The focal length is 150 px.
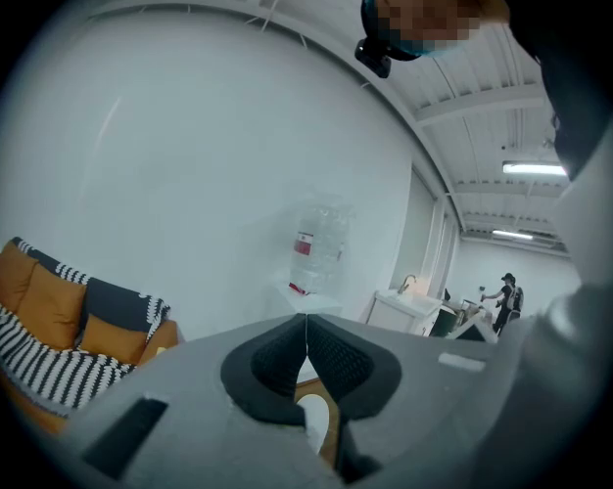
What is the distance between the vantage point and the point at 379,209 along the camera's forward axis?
3.986 feet

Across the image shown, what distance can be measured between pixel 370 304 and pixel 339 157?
135.7cm

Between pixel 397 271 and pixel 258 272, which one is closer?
pixel 258 272

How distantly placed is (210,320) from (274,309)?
0.389 metres

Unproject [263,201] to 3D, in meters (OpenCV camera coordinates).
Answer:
(-0.229, -0.230, 0.762)

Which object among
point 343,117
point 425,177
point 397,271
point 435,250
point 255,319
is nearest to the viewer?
point 255,319

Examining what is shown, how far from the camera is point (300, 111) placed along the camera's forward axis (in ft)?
2.495

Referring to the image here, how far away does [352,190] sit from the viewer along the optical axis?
1.032 m

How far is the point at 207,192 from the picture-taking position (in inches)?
24.58

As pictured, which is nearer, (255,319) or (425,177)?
(255,319)

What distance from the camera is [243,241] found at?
29.25 inches

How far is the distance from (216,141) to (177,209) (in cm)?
39.7

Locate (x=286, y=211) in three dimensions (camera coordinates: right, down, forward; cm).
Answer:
(-11.5, -18.8, 82.8)

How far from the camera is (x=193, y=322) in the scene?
66.1cm

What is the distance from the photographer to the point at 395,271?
1.745m

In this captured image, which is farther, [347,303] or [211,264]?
[347,303]

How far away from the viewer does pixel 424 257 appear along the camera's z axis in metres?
2.409

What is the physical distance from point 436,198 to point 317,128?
3091 mm

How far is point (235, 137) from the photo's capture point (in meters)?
0.633

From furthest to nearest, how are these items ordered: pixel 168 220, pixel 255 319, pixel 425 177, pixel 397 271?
pixel 425 177, pixel 397 271, pixel 255 319, pixel 168 220

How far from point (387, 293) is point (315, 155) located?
1.417 metres

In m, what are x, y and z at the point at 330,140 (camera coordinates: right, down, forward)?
(0.166, -0.722, 0.890)

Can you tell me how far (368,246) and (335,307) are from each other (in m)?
0.690
